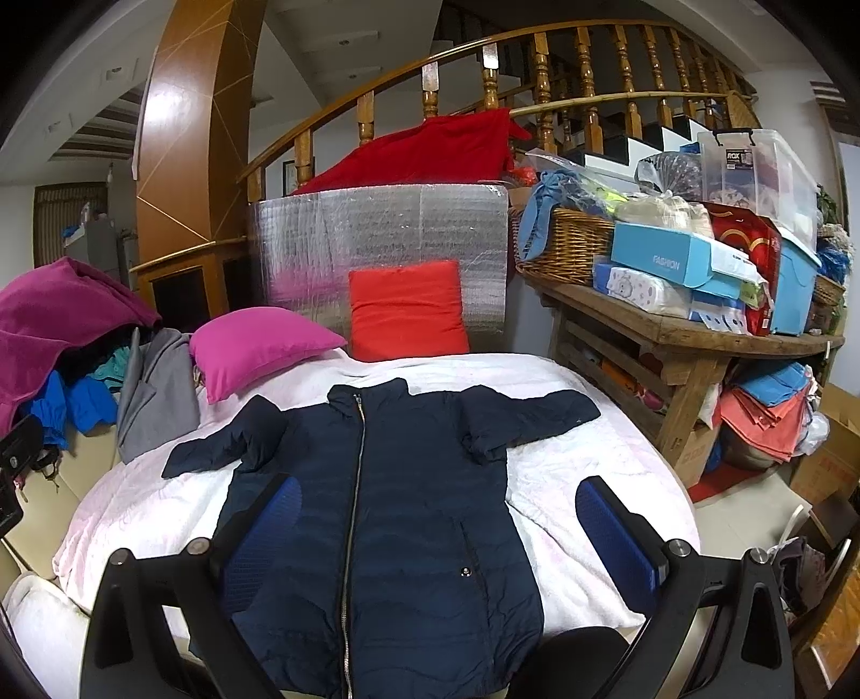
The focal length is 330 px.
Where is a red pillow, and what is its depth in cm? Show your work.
Position in the image: (407, 312)
Edge pixels: (351, 316), (461, 306)
Span in pixels = √((461 − 351)² + (316 − 306)²) = 110 px
Actual span ≈ 39.0 cm
Distance = focal length × actual span ÷ span in pixels = 330 × 39.0 ÷ 110 = 117.0 cm
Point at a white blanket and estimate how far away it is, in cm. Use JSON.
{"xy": [625, 457], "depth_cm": 56.9}
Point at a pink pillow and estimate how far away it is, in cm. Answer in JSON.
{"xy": [243, 346], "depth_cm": 71.8}
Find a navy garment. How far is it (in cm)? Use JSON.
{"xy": [440, 596], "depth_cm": 33.6}
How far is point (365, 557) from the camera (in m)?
0.385
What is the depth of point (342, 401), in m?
0.705
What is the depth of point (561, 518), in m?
0.452
